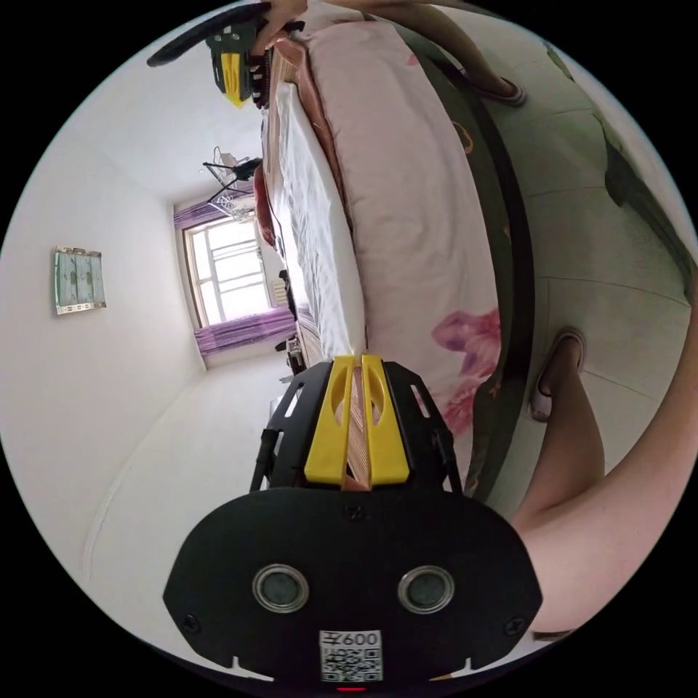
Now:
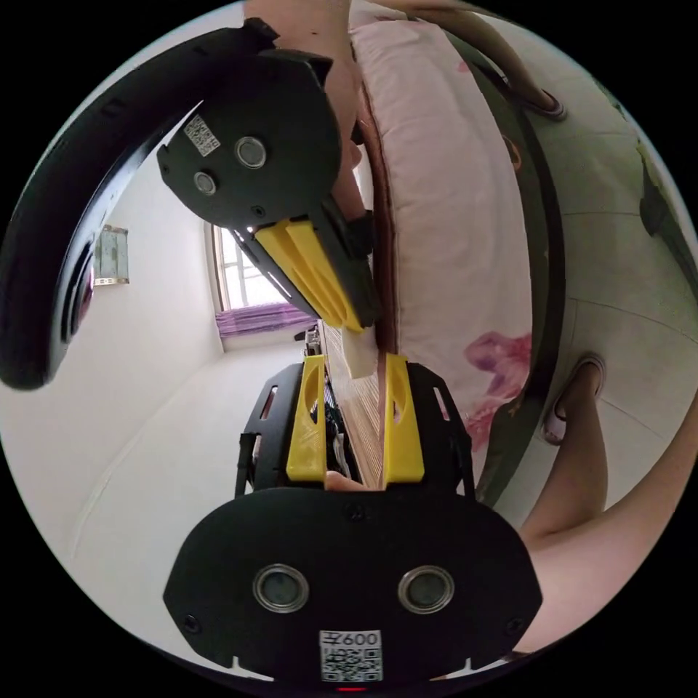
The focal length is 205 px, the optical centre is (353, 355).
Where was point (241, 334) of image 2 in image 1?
[221, 350]
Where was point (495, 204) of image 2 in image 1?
[448, 188]
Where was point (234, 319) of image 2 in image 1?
[213, 335]
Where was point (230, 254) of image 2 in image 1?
[203, 269]
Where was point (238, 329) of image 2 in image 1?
[218, 344]
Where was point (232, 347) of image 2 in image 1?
[214, 364]
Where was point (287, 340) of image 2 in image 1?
[268, 352]
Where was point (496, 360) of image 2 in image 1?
[465, 339]
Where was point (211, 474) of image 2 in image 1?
[207, 493]
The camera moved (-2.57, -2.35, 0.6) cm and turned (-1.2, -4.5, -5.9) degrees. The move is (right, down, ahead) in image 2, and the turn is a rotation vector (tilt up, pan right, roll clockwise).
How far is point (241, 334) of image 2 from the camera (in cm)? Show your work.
In image 1: (221, 350)
Lens distortion: too large to triangulate
Depth ~ 508.8 cm
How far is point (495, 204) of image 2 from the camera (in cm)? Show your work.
In image 1: (448, 188)
Lens distortion: too large to triangulate
Depth ~ 24.8 cm
